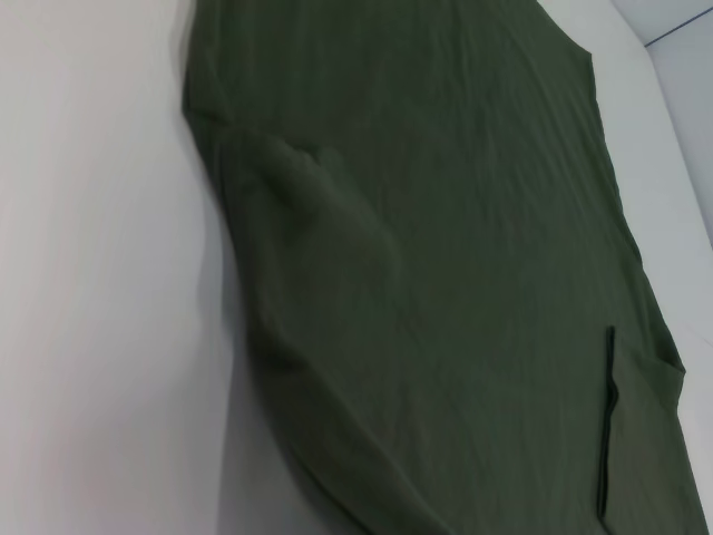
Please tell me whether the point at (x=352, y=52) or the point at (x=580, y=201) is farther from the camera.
The point at (x=580, y=201)

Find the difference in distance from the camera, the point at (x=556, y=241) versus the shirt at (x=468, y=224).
About 4.0 inches

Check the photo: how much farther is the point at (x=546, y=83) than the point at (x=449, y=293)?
About 11.2 inches

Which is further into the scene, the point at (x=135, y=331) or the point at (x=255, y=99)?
The point at (x=255, y=99)

